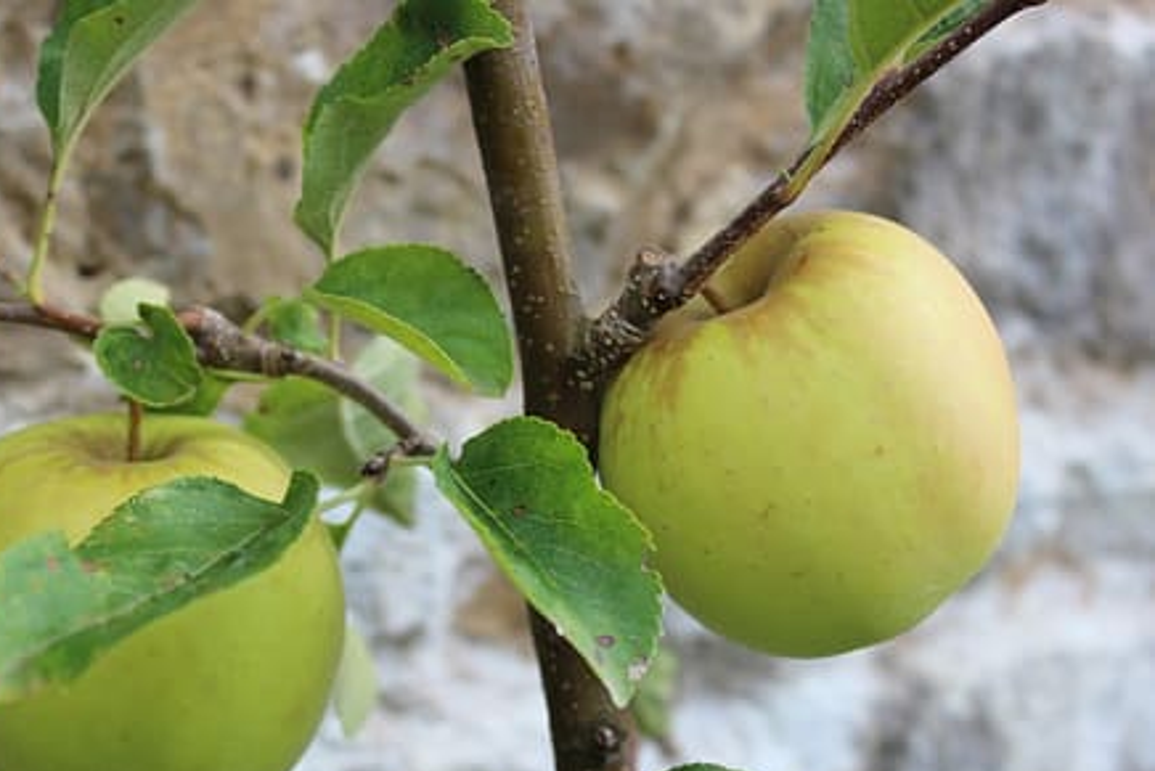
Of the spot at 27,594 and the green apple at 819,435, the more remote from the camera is the green apple at 819,435.
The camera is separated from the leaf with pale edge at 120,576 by 37.6 cm.
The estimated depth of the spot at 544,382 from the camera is 45.0 cm.
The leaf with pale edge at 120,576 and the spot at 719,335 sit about 12.1 cm from each other.
